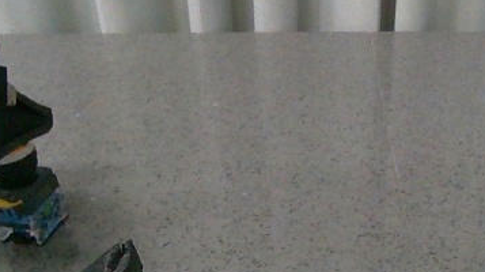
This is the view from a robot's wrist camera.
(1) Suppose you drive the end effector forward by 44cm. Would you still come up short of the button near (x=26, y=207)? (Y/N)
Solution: N
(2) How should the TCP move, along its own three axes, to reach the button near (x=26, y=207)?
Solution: Shift 17.4cm left, 13.3cm down and 18.5cm forward.
